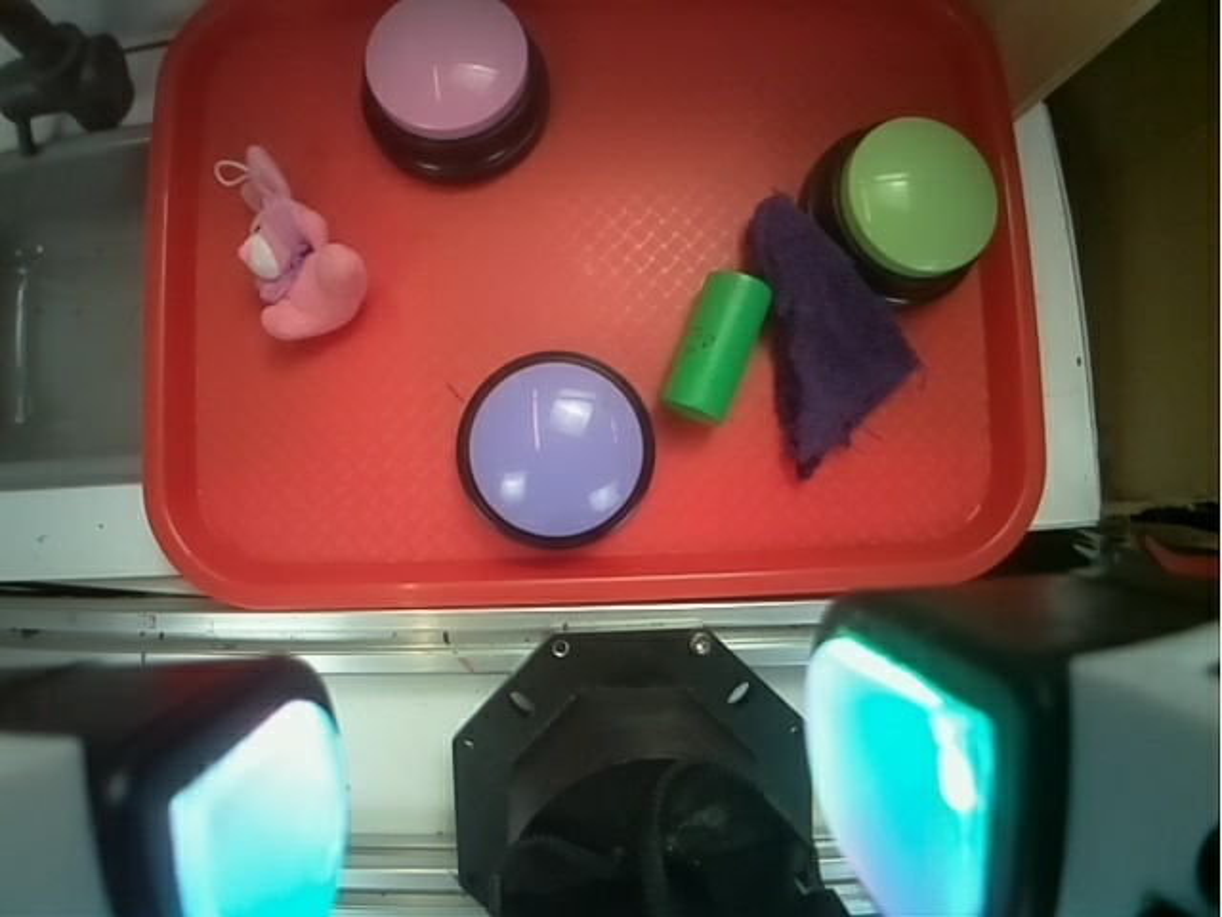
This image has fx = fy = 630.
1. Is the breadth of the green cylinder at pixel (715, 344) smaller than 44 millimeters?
yes
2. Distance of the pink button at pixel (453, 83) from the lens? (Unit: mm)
257 millimeters
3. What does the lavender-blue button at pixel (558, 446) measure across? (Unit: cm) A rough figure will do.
8 centimeters
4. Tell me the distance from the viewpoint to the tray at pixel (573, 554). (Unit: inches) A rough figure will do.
11 inches
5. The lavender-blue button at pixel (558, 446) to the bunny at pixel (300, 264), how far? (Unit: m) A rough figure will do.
0.13 meters
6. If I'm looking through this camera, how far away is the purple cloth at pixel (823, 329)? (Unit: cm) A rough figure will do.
27 centimeters
